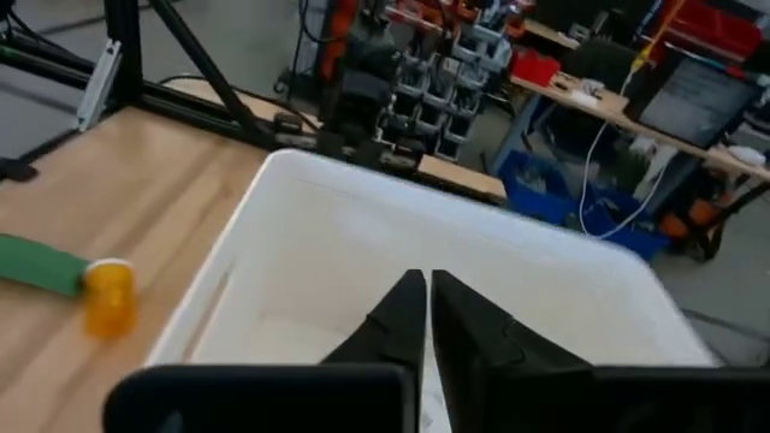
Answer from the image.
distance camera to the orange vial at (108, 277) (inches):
15.1
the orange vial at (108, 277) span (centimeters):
7.8
